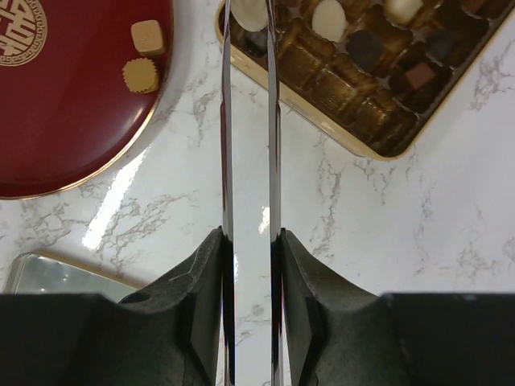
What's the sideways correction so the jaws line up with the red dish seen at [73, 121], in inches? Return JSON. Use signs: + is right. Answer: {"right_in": -6.4}
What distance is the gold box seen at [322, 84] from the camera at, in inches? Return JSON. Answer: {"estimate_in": 11.3}
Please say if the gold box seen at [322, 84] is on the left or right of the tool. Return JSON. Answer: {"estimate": "right"}
